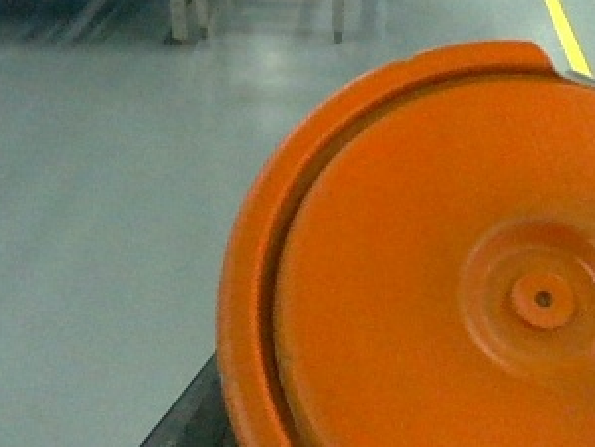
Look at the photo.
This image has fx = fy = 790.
As far as I can tell, the point at (315, 147) is 7 cm from the camera.
The range from the camera to the round orange cap located at (540, 333) is 7 cm.
The distance between the camera and the point at (481, 438) comes out to 7 cm.
